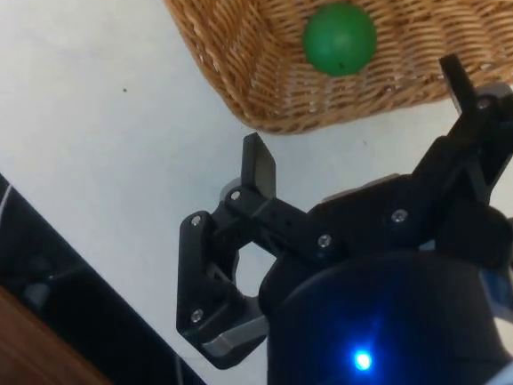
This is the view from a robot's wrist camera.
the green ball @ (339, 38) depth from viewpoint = 30.8 cm
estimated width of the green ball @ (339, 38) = 4.3 cm
